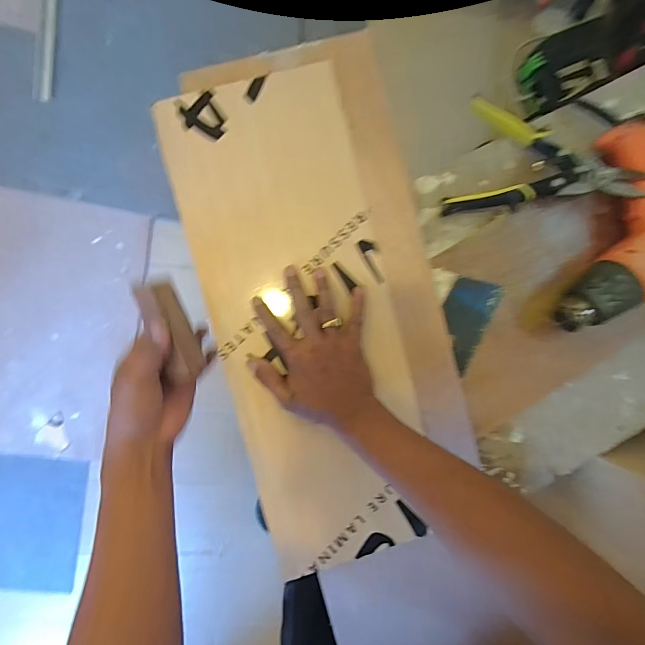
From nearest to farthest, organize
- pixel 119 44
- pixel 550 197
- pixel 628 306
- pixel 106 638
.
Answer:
pixel 106 638 → pixel 628 306 → pixel 550 197 → pixel 119 44

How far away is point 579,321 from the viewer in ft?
1.458

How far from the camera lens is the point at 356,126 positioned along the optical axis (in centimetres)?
44.0

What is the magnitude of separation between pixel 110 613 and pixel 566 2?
1.642 m

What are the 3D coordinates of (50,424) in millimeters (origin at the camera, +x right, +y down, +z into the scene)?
(-721, 271, 1012)

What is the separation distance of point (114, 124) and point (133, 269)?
38.3cm

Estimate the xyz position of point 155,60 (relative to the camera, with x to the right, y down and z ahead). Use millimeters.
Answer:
(-448, -705, 1025)

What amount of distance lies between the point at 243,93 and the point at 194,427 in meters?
0.923

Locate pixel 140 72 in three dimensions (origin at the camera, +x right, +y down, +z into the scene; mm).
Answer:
(-484, -666, 1014)

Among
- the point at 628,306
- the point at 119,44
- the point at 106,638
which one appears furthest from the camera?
the point at 119,44

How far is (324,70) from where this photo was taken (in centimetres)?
43.8

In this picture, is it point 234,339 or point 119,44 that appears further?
point 119,44

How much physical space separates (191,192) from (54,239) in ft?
2.632

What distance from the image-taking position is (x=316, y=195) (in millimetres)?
447

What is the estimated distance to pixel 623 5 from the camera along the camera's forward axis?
1058mm

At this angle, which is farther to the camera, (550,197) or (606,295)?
(550,197)

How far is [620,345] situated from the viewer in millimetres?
515

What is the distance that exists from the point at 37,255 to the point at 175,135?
82.0 centimetres

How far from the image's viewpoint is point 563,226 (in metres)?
0.496

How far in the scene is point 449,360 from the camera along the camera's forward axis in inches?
18.27

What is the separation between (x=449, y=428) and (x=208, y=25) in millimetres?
1200

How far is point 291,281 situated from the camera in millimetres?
444

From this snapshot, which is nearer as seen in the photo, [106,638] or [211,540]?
[106,638]
